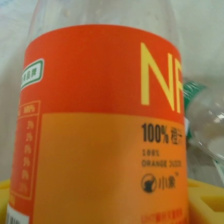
depth of the orange-labelled juice bottle near [100, 129]
[a] 11.0 cm
[b] 5.3 cm
b

If the end effector should aim straight at the orange-labelled juice bottle near [100, 129], what in-plane move is needed?
[a] right by 0.1 cm, down by 4.4 cm
[b] right by 0.1 cm, up by 4.4 cm
b

